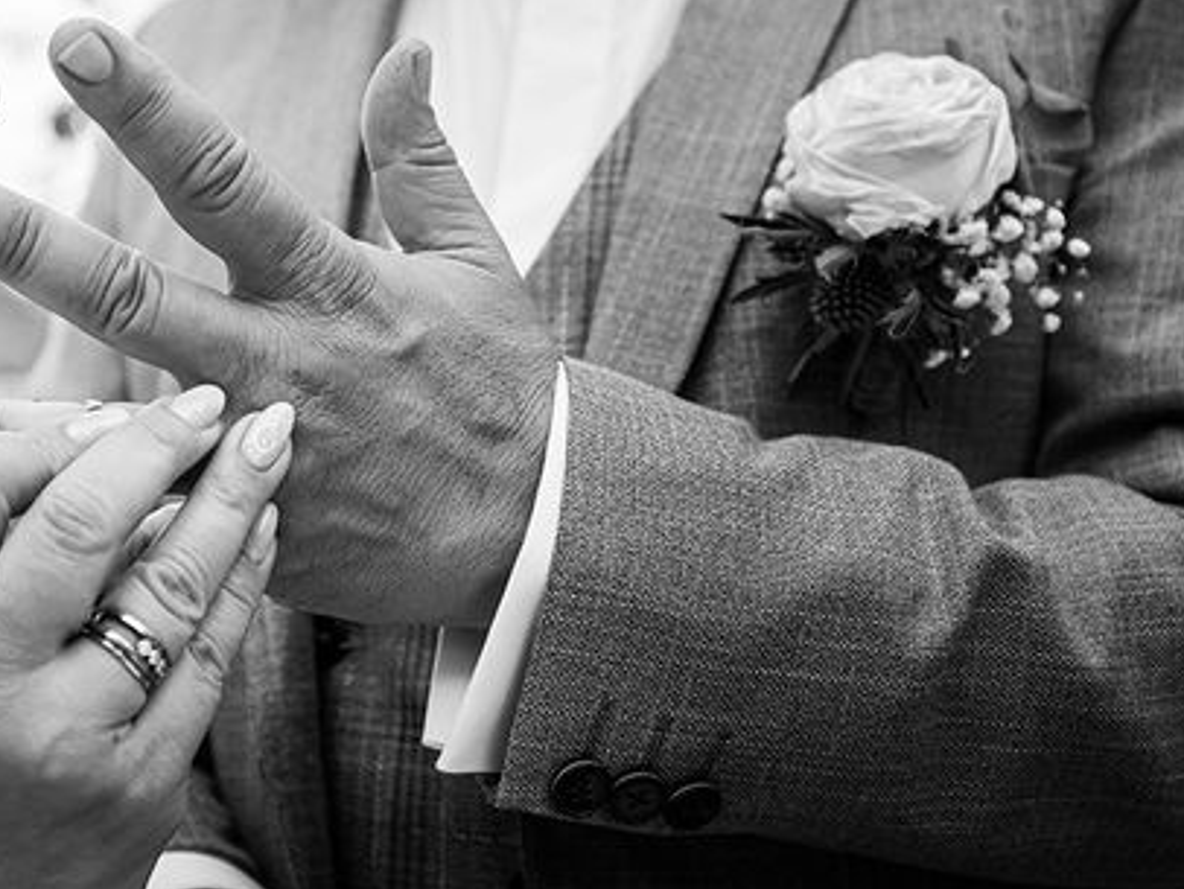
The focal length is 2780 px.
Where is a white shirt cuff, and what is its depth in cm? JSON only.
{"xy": [508, 636], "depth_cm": 77.5}
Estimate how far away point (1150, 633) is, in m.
0.809
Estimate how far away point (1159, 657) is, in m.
0.809
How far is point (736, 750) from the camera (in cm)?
78.3
